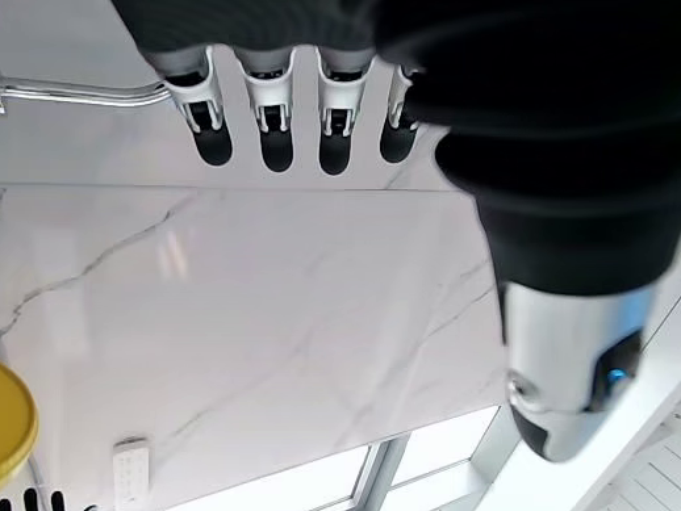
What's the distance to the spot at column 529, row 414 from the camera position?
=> 8.9 cm
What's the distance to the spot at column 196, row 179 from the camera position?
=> 61.6 cm
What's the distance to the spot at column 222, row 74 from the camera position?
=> 57.0 cm
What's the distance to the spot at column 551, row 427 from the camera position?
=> 8.6 cm
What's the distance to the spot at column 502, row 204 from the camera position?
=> 6.4 cm
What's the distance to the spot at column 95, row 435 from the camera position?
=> 72.7 cm
